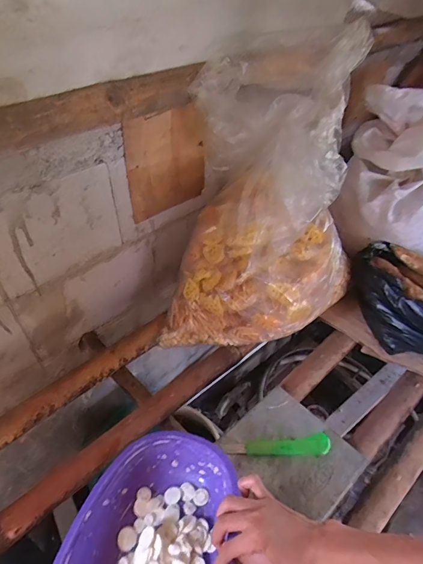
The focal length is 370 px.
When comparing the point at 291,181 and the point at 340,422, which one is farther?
the point at 340,422

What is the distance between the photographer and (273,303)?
0.690 m

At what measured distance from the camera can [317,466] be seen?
623 millimetres

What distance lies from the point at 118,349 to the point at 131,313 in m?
0.152

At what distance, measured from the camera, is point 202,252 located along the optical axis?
0.774m

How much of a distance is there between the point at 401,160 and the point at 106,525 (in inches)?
36.47

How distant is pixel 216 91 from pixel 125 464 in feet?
2.110

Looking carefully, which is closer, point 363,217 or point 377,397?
point 363,217

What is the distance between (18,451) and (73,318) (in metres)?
0.393

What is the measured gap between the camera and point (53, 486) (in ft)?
2.056

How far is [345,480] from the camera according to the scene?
617 millimetres

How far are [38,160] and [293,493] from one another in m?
0.668

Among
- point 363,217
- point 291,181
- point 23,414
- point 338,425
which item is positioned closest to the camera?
point 291,181

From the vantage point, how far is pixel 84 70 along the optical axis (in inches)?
21.47

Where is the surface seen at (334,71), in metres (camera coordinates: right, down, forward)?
(0.184, -0.316, 0.557)

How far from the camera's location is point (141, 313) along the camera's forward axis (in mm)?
996

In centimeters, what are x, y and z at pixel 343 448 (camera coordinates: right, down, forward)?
(23.0, 29.0, 64.5)

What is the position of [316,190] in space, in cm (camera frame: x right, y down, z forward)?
(17.1, -14.9, 60.2)

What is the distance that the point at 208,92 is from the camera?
0.659 meters

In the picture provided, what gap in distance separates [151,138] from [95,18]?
0.707 feet

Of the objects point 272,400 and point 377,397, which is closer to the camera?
point 272,400

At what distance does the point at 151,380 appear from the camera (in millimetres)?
1309

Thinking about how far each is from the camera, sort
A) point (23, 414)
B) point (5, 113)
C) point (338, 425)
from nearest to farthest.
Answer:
1. point (5, 113)
2. point (23, 414)
3. point (338, 425)
